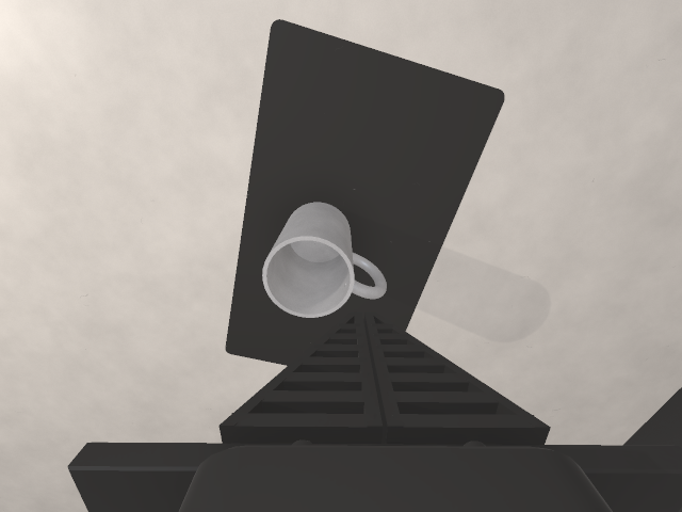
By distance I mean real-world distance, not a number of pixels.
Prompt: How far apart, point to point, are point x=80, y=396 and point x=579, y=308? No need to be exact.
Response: 63 centimeters

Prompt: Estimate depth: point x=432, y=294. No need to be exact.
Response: 33 centimeters

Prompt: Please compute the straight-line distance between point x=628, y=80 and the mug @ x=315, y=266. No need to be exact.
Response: 31 centimeters

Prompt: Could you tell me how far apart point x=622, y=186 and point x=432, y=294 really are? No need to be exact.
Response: 21 centimeters

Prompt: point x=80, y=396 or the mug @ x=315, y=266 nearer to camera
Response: the mug @ x=315, y=266

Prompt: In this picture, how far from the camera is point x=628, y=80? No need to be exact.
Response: 25 centimeters

